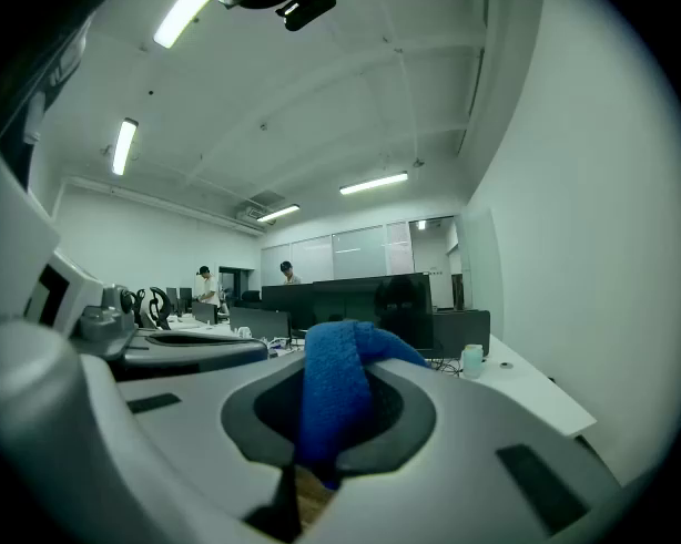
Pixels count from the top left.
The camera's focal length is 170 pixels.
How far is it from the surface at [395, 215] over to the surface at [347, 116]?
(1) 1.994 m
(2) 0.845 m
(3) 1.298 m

(1) 1.994 m

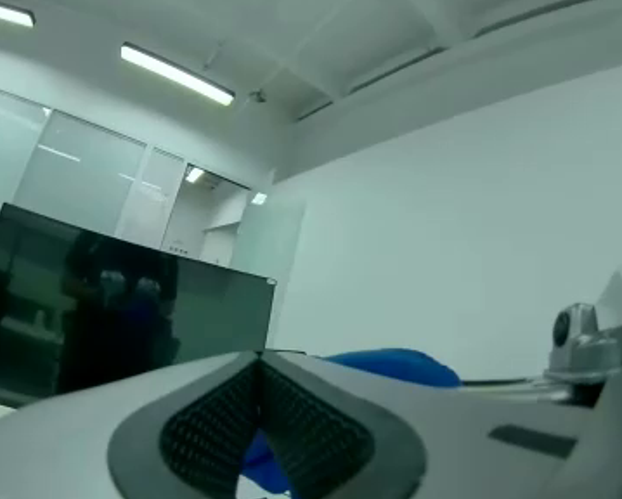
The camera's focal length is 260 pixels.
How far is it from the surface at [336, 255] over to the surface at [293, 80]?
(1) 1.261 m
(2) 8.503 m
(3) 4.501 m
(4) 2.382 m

(4) 2.382 m

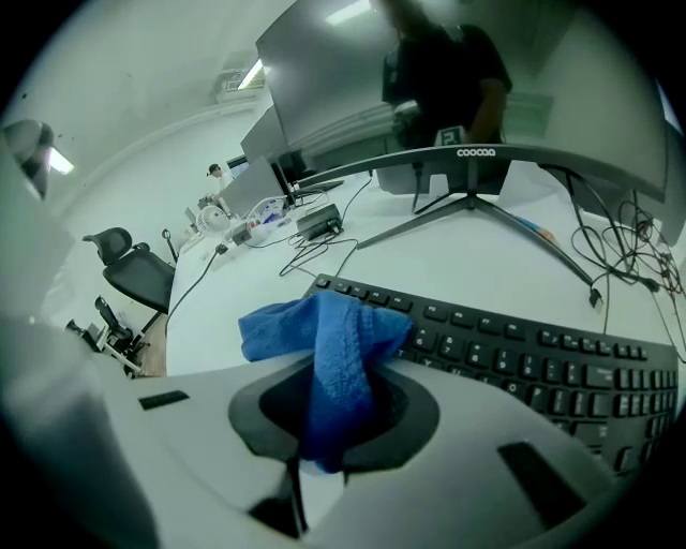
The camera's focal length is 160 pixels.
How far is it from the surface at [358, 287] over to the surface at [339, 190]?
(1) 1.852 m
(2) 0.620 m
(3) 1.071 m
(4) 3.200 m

(2) 0.620 m

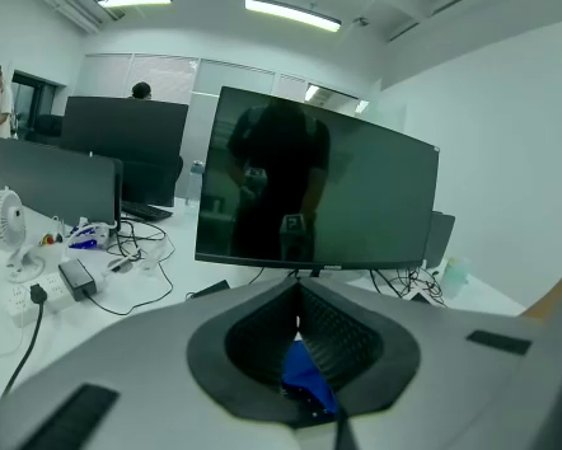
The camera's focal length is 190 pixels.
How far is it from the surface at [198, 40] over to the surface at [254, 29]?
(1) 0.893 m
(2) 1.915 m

(1) 0.893 m

